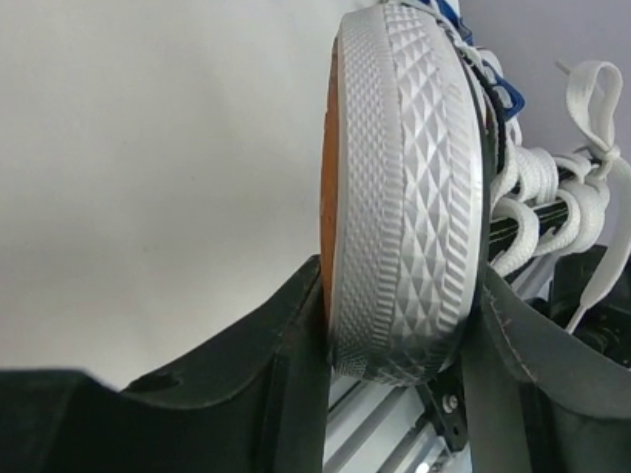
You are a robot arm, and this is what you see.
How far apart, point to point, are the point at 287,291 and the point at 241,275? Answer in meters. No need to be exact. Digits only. 0.23
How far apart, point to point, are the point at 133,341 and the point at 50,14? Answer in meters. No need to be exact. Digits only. 0.16
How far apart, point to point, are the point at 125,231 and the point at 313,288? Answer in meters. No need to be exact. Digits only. 0.20
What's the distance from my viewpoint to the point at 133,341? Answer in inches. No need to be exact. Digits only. 11
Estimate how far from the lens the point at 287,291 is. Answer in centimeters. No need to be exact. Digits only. 12
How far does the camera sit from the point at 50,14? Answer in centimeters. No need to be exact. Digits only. 30
